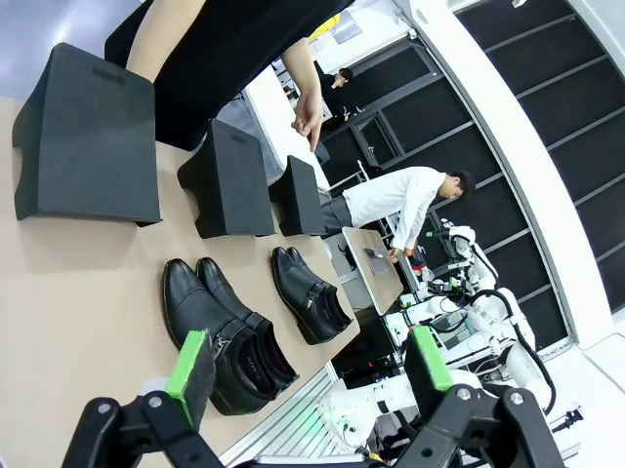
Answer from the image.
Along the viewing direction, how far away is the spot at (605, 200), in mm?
3451 millimetres
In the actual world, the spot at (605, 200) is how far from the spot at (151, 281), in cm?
506 centimetres
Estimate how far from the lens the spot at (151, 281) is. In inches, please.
20 inches
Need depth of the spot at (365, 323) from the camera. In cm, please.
218 centimetres
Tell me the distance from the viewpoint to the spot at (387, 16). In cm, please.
456 centimetres
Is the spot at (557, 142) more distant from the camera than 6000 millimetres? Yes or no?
no
